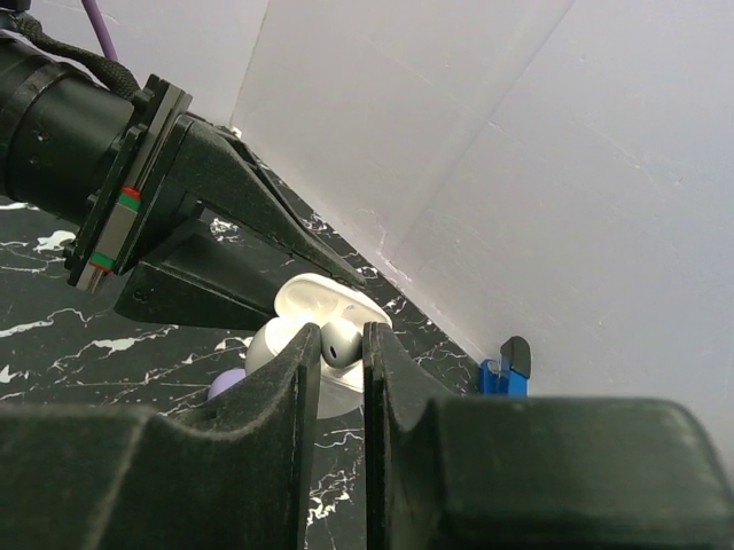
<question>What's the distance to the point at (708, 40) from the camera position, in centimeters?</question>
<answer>41.7 cm.</answer>
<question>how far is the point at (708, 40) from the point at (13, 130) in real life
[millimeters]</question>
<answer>541 mm.</answer>
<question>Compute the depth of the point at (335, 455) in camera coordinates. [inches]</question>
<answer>14.0 in.</answer>
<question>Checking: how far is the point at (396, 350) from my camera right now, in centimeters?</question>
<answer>11.4 cm.</answer>
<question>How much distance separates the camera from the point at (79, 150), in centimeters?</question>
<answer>16.4 cm.</answer>
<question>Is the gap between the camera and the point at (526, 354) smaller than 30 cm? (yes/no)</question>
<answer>No.</answer>
